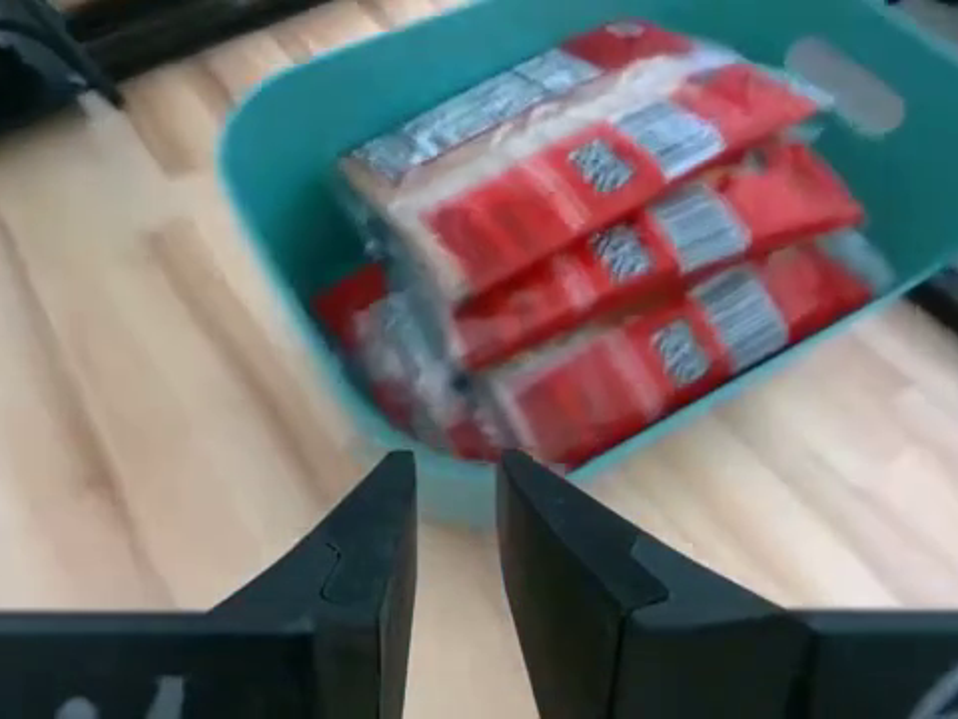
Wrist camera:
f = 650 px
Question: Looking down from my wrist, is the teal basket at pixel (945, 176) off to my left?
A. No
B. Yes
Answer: A. No

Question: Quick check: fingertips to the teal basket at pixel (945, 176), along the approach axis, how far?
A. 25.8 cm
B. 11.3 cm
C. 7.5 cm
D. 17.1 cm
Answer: D. 17.1 cm

